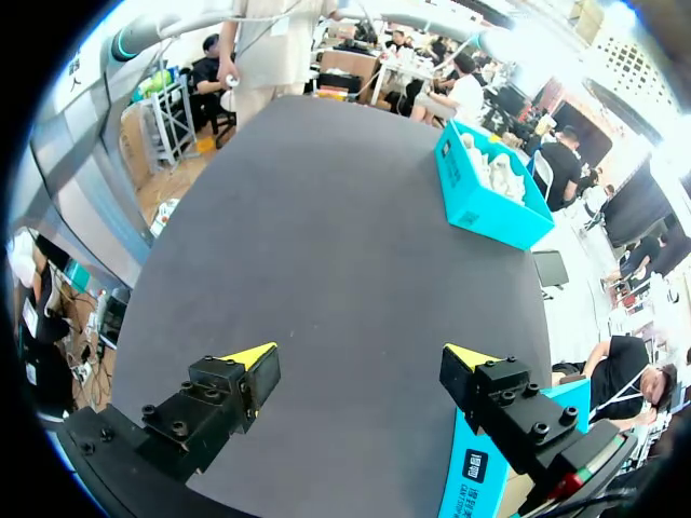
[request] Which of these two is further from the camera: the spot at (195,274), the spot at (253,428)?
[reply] The spot at (195,274) is the farther one.
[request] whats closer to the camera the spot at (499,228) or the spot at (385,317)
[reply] The spot at (385,317) is nearer the lens.
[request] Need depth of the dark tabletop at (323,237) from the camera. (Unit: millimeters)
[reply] It's roughly 426mm from the lens.
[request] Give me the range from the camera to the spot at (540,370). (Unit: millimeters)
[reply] About 385mm.
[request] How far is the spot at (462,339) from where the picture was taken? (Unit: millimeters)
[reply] 387mm.
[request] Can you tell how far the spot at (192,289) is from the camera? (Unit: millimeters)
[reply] 317mm from the camera.
